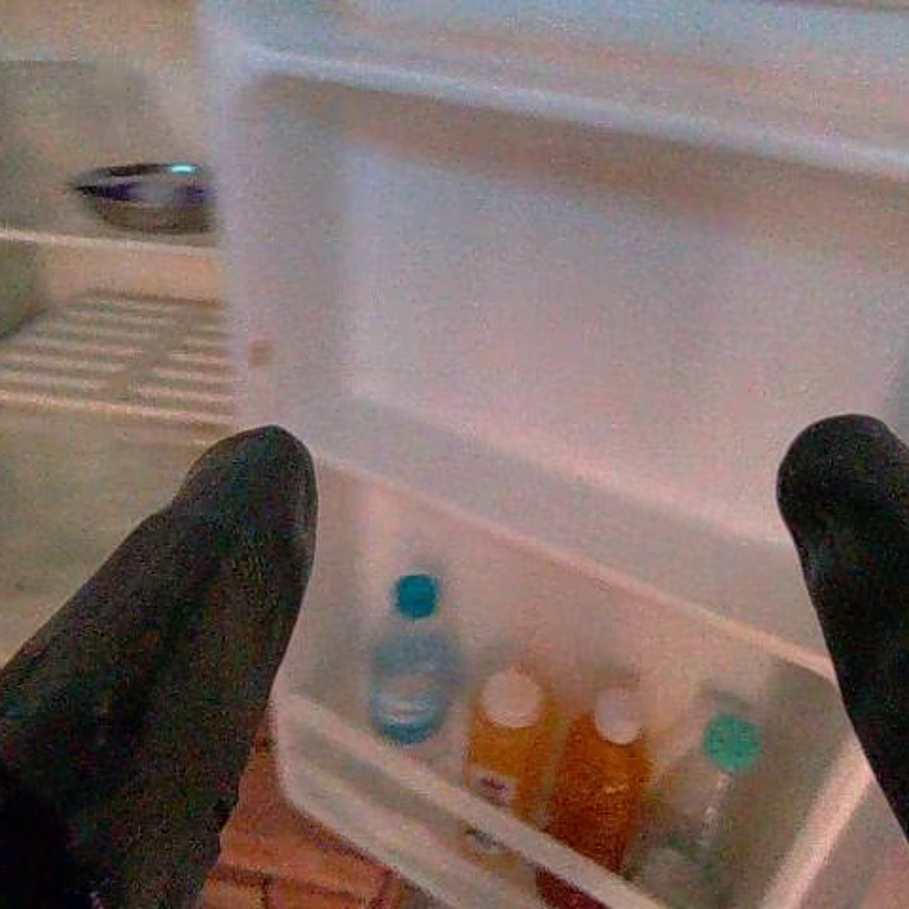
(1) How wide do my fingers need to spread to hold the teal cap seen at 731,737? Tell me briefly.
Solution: Around 33 millimeters, I'd say.
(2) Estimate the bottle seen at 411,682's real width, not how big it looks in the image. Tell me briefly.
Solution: Approximately 56 millimeters.
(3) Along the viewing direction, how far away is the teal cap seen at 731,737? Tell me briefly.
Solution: I'd say 425 millimeters.
